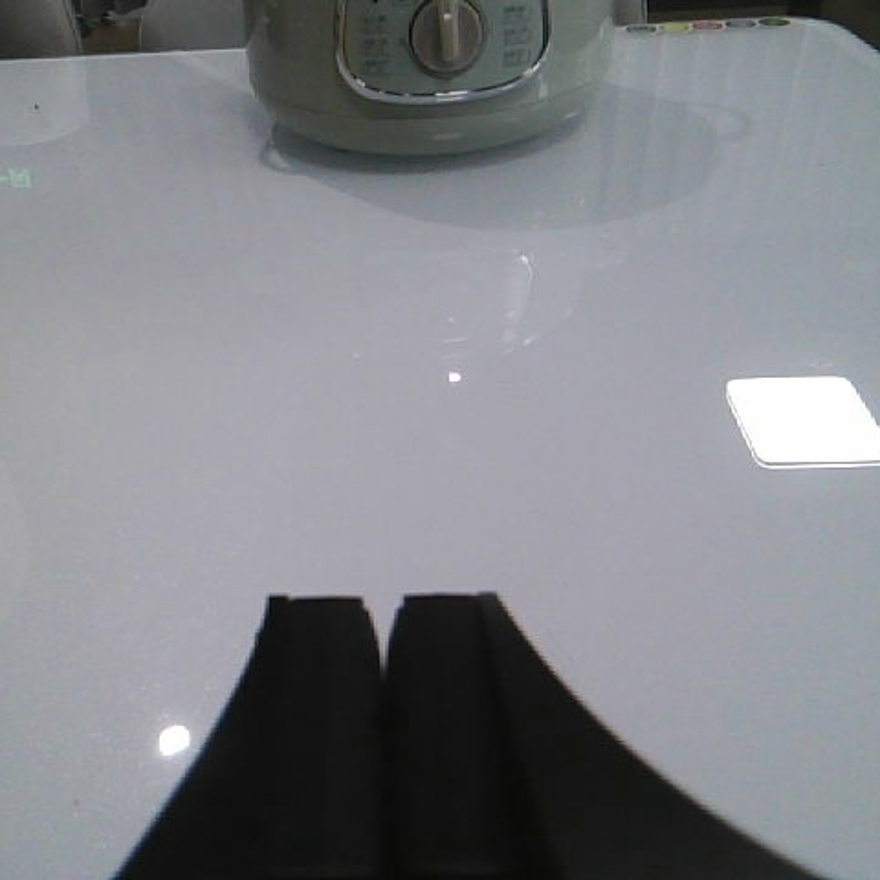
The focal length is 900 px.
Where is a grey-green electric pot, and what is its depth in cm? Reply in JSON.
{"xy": [409, 77], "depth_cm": 51.7}
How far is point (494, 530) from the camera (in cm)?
31.9
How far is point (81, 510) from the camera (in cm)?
34.1
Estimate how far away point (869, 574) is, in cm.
29.7
